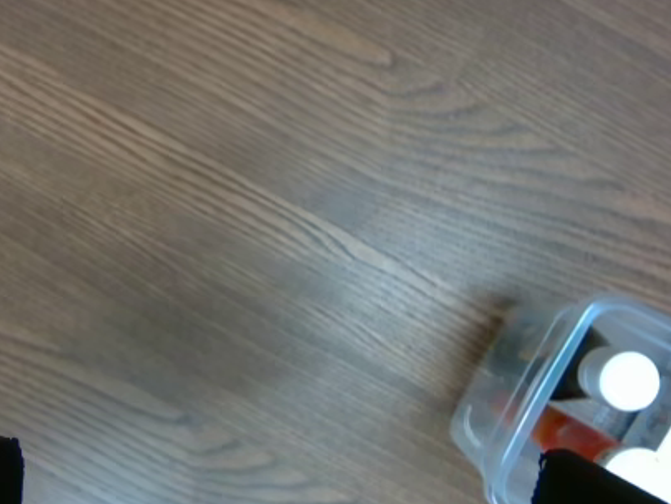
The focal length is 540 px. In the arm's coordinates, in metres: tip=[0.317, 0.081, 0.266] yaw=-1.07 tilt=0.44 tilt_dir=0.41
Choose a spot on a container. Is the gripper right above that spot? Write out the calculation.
Container: pixel (549, 335)
Going straight down, the gripper lands at: (258, 321)
Offset right in the image ≈ 0.160 m
Offset up in the image ≈ 0.000 m
Image right, in the arm's axes = (cos(yaw), sin(yaw)) = (cos(-1.07), sin(-1.07)) = (0.480, -0.877)
Image up, in the arm's axes = (-sin(yaw), cos(yaw)) = (0.877, 0.480)
Move = offset right × image right + offset up × image up = 0.160 × (0.480, -0.877) + 0.000 × (0.877, 0.480) = (0.077, -0.140) m
Goal = tip + move = (0.317, 0.081) + (0.077, -0.140) = (0.394, -0.059) m
Length of the move = √(0.077² + (-0.140)²) = 0.160 m
Lined up (within 0.02 m)? 0.160 ≥ 0.02, so no
